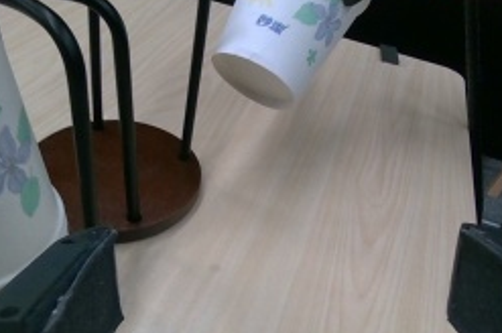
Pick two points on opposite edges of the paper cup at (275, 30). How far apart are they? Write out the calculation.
Actual size ≈ 5.4 cm
Endpoints: (232, 9), (325, 55)
Size in the image = sqrt((325 - 232)^2 + (55 - 9)^2) = 104 px
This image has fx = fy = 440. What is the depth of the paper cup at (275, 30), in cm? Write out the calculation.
Distance from the camera = focal length * actual size / size in the image = 440 * 5.4 / 104 = 22.8 cm
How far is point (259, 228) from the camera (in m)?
0.269
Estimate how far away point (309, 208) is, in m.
0.290
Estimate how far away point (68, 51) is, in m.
0.143
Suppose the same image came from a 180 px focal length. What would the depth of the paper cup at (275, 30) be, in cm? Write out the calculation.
Distance from the camera = focal length * actual size / size in the image = 180 * 5.4 / 104 = 9.3 cm
